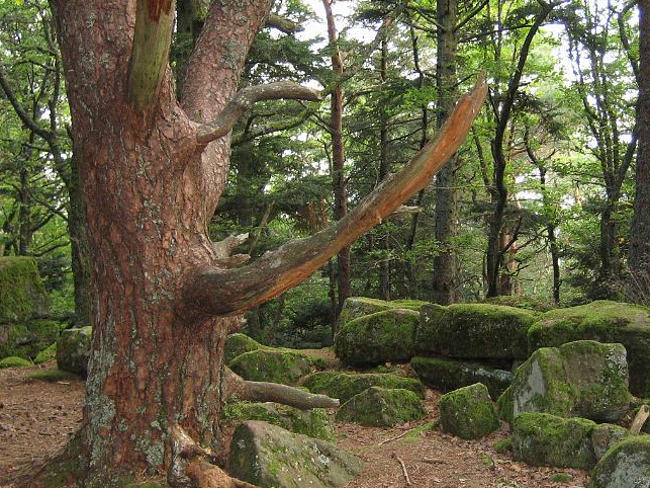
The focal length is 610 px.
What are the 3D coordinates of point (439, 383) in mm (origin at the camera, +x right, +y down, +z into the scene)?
(1528, 1856, 8157)

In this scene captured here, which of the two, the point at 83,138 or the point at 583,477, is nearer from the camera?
the point at 83,138

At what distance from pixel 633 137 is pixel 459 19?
493 centimetres

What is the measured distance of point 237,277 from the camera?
12.0ft

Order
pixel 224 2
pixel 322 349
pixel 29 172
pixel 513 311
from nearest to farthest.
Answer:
pixel 224 2 < pixel 513 311 < pixel 322 349 < pixel 29 172

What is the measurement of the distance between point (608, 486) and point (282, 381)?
15.2ft

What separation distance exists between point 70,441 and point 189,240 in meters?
1.49

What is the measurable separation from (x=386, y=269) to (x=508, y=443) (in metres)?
10.9

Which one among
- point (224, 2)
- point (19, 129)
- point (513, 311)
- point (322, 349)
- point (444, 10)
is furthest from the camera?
point (19, 129)

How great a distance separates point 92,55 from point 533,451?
15.5 feet

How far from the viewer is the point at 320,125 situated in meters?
16.0

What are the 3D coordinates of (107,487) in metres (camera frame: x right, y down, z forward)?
(-1.30, 1.45, 3.73)

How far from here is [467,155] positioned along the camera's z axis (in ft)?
65.9

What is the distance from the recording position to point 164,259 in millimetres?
3848

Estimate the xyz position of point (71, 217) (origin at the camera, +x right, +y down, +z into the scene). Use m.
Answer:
(-4.98, -0.53, 12.24)

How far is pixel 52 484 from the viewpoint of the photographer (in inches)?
151

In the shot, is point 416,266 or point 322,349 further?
point 416,266

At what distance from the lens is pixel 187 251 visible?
3.93 metres

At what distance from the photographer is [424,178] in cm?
342

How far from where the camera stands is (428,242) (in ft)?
45.1

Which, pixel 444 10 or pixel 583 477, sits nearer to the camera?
pixel 583 477

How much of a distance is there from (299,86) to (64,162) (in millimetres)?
9357

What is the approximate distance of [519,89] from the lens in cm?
1539
